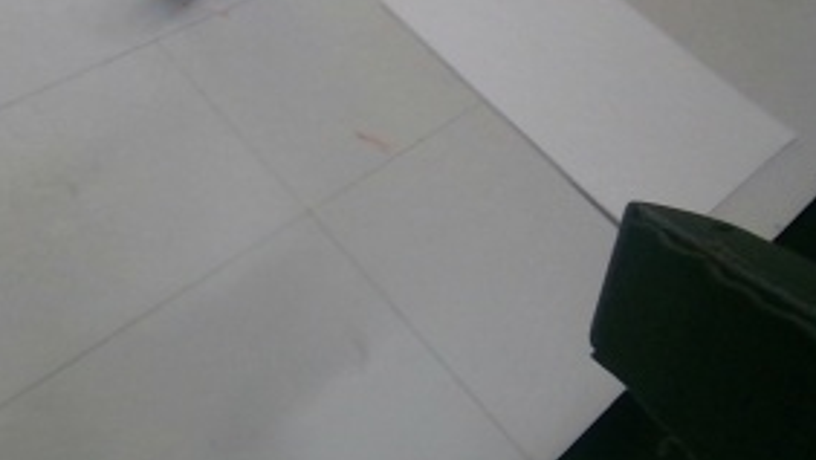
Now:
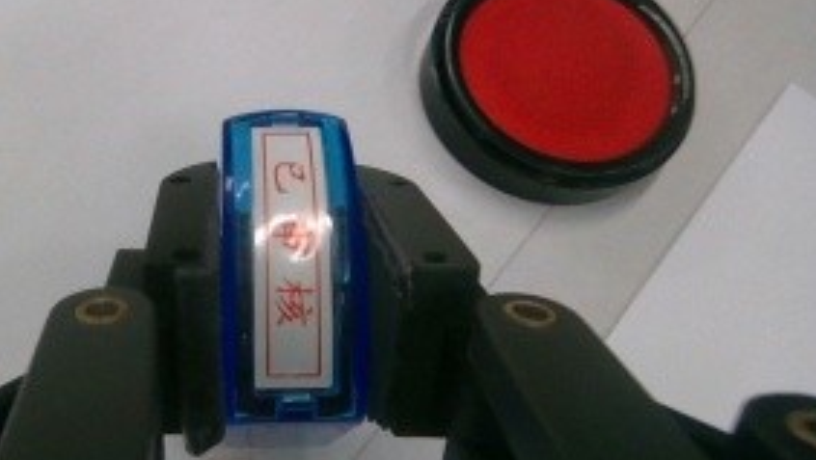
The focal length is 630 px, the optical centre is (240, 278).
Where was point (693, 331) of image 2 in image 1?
[439, 6]
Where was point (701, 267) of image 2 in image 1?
out of view
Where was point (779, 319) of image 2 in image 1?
[490, 14]
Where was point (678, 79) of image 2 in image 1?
out of view
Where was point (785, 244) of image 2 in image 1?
out of view
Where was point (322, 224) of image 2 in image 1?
out of view
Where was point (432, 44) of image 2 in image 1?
out of view
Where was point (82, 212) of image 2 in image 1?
out of view
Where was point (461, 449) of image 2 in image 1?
on the gripper
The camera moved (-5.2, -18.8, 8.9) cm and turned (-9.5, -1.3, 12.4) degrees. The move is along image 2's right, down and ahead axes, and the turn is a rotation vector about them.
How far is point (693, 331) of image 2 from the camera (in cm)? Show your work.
Same point in image 1: (439, 6)
Lens distortion: small
Corrected for the turn = (439, 6) rotated by (9.5, 1.3, -12.4) degrees = (393, -174)
Disparity in y = -174 - 331 = -505 px
Pixels from centre = -174 - 278 = -452 px
Depth = (focal length * move down - pixels from centre * move ahead) / disparity = (630 * (-18.8) - (-452) * 8.9) / (-505) = (-11844 - (-4022.8)) / (-505) = -7821.2 / (-505) = 15.5 cm
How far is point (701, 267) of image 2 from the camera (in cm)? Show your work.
Same point in image 1: out of view, so can't triangulate
Depth by eye: about 15.8 cm
